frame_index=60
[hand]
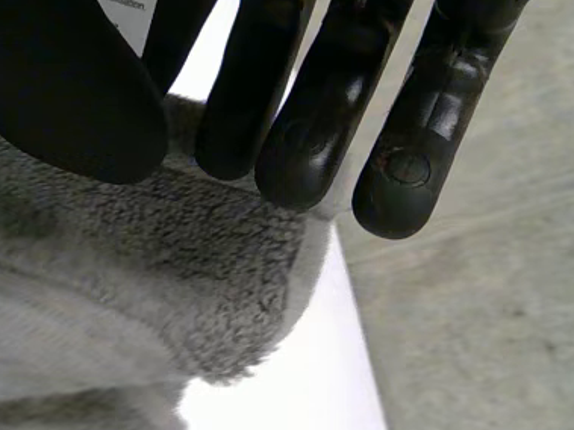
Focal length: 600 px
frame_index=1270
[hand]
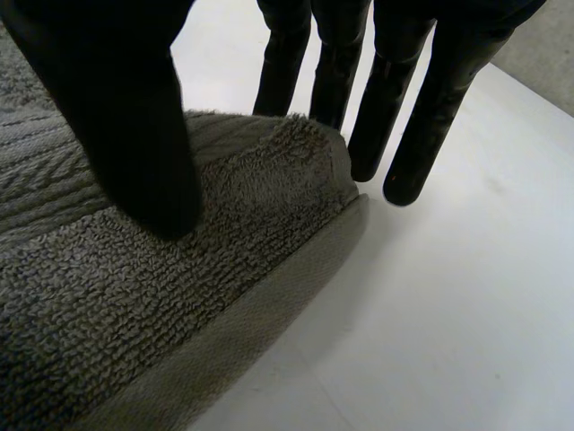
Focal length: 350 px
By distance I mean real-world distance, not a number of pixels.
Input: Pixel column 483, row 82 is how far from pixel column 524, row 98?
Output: 60 mm.
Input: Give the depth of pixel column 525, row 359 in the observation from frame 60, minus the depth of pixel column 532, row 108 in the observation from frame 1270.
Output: 156 mm.
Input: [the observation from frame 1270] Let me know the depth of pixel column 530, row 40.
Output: 479 mm.
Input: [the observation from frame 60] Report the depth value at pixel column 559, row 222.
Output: 602 mm.
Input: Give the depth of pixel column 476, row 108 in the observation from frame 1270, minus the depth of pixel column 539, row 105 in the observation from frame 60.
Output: -251 mm.
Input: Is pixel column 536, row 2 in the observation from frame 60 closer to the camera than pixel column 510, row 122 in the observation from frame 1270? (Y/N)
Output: N.
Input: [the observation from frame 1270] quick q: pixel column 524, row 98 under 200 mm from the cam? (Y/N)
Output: N.
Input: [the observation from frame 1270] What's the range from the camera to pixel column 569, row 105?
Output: 467 mm.
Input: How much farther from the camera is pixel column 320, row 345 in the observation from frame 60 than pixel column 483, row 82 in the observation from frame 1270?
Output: 104 mm.
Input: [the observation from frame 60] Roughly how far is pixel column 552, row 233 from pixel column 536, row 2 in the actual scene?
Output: 245 mm.
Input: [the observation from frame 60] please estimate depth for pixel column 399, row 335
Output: 641 mm.
